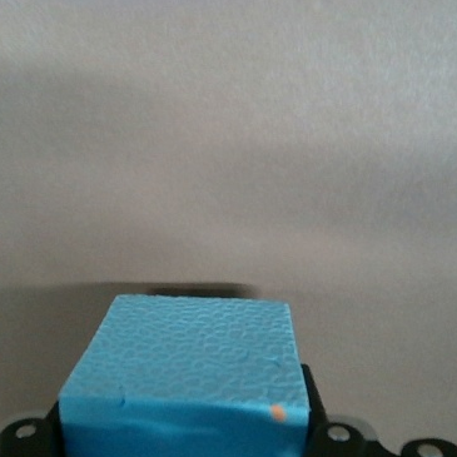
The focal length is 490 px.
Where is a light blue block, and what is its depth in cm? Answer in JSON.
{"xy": [185, 403], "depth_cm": 10.8}
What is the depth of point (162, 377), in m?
0.116
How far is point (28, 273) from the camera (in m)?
0.175
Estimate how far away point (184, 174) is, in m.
0.172
